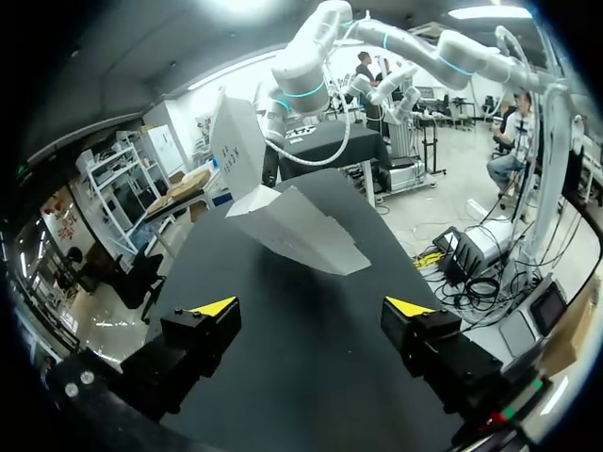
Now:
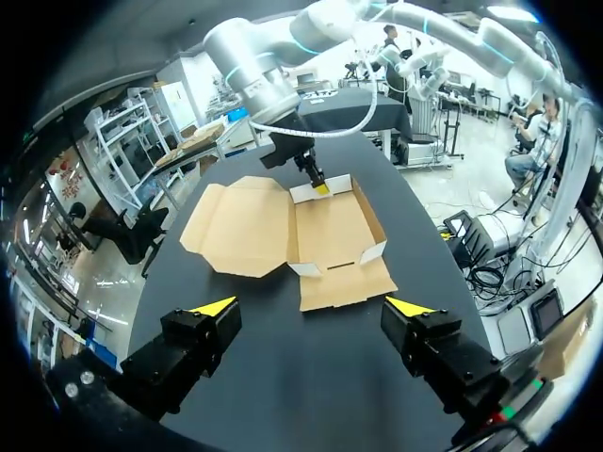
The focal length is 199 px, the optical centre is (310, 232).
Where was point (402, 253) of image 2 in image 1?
[379, 292]
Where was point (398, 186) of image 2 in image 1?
[373, 225]
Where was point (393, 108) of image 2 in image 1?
[369, 139]
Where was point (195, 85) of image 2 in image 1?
[180, 129]
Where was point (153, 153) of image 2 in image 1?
[144, 197]
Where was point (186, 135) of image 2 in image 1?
[174, 181]
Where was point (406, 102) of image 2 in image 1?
[383, 127]
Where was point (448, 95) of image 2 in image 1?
[423, 113]
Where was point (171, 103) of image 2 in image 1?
[159, 147]
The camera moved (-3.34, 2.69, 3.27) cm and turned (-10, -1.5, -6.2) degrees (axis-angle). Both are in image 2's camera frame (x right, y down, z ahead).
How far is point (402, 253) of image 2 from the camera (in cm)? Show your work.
In image 1: (379, 292)
Lens distortion: too large to triangulate
Depth ≈ 30.9 cm
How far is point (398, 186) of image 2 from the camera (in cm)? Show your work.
In image 1: (373, 225)
Lens distortion: too large to triangulate
Depth ≈ 43.0 cm
